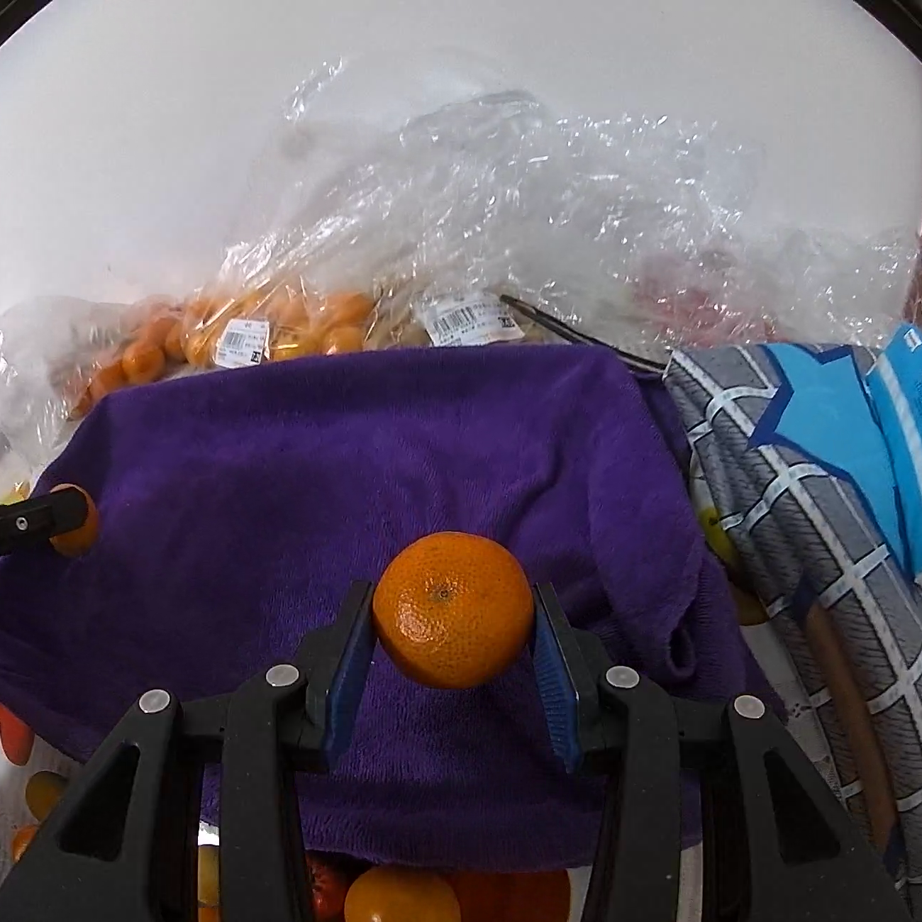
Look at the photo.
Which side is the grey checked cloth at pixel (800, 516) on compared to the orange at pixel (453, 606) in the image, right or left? right
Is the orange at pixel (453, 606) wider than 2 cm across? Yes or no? Yes.
